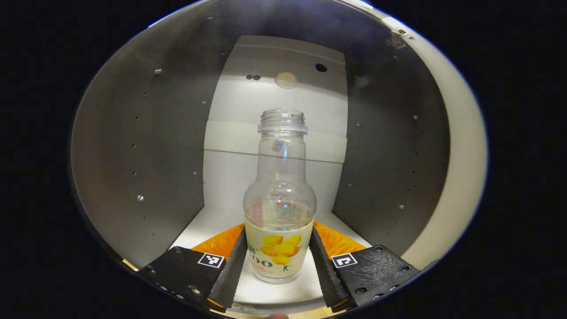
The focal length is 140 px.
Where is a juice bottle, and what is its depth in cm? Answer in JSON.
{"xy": [279, 212], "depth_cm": 8.2}
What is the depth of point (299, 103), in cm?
24.9
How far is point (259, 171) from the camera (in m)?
0.098
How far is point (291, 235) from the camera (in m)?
0.080
